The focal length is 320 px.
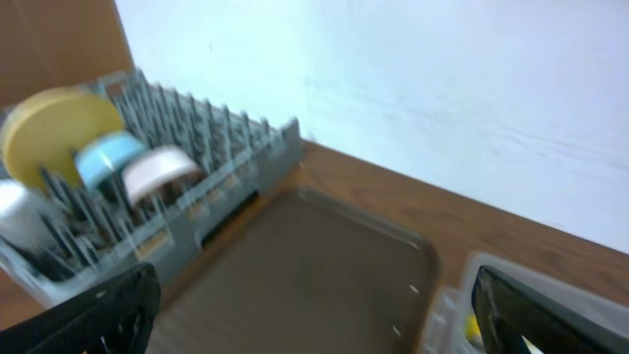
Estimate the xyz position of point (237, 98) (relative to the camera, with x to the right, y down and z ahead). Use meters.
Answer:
(-0.187, -0.193, 0.802)

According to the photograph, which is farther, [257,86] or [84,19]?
[84,19]

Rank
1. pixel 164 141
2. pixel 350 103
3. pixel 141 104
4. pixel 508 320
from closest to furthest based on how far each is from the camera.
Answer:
pixel 508 320 < pixel 350 103 < pixel 164 141 < pixel 141 104

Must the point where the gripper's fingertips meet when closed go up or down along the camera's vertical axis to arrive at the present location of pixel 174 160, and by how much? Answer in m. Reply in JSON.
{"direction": "up", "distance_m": 0.057}

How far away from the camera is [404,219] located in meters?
0.558

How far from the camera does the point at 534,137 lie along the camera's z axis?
0.493m

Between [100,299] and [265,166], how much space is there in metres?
0.515

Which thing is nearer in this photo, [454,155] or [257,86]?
[454,155]

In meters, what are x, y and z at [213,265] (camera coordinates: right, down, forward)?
(-0.144, 0.133, 0.470)

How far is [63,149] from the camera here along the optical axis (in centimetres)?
51.9

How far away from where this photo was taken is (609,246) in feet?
1.685

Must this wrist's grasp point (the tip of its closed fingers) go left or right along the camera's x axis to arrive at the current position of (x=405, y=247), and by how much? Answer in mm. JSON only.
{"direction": "right", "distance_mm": 150}

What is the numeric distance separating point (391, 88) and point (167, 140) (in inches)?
19.33

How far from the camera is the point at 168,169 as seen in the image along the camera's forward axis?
0.464 meters

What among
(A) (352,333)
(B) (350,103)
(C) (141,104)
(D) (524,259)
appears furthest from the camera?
(C) (141,104)

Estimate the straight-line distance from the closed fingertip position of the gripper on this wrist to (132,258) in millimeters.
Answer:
365

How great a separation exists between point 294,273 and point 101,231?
0.314 meters

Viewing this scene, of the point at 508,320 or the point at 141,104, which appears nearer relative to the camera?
the point at 508,320

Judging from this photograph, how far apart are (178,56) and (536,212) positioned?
88.8cm

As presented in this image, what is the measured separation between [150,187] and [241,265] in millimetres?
171

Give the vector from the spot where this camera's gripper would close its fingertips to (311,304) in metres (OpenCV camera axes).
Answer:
(0.000, 0.138, 0.333)

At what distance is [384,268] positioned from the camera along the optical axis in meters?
0.475

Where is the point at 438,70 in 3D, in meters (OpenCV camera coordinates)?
(0.208, -0.172, 0.520)

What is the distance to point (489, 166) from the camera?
0.552m

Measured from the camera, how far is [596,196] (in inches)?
19.24

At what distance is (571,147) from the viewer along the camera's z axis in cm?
47.4

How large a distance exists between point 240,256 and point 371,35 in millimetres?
427
